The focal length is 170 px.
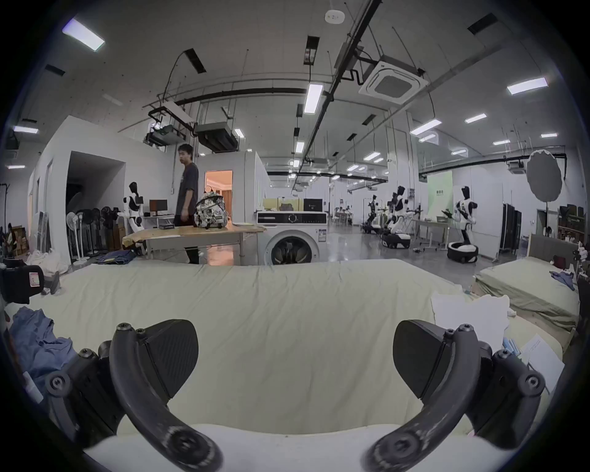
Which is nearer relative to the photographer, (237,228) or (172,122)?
(237,228)

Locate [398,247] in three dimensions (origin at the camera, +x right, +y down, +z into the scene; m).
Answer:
(2.578, 0.283, 3.852)

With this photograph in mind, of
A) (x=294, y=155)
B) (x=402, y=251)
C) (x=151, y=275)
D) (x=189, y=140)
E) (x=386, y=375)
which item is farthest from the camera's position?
(x=294, y=155)

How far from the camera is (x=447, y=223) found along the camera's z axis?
3198 millimetres

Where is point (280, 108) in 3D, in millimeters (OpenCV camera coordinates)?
(-616, -5277, 5978)

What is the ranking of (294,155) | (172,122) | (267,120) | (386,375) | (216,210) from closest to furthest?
1. (386,375)
2. (216,210)
3. (172,122)
4. (267,120)
5. (294,155)

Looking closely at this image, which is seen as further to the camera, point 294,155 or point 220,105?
point 294,155

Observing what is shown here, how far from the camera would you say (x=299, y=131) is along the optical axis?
7.807 metres

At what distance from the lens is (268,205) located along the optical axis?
25.153ft

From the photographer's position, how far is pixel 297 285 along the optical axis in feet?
2.205

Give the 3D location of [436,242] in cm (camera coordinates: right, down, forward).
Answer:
(429.6, 18.7, 417.2)

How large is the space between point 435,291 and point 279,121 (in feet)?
28.006

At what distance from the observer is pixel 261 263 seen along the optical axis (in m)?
1.473

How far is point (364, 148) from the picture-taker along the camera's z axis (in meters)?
7.592

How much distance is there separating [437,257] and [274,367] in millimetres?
4046

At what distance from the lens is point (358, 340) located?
0.347m

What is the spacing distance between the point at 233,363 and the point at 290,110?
810.3 cm

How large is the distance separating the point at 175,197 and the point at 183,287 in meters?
6.153

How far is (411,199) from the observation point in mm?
5598

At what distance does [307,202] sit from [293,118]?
3.975 metres

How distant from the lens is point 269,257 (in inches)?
58.11

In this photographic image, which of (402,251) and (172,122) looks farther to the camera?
(172,122)

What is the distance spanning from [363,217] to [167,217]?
24.528 ft
